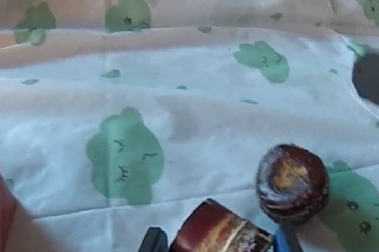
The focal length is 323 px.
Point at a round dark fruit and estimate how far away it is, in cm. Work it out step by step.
Location: (293, 184)
Opposite edges: (255, 184), (329, 184)
Span in pixels = 329 − 255 = 74 px
Actual span ≈ 3.5 cm
Depth = focal length × actual span / span in pixels = 323 × 3.5 / 74 = 15.3 cm
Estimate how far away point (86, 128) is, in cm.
18.6
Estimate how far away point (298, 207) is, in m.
0.140
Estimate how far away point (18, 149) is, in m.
0.170
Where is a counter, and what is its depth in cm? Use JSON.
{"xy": [134, 79], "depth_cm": 22.7}
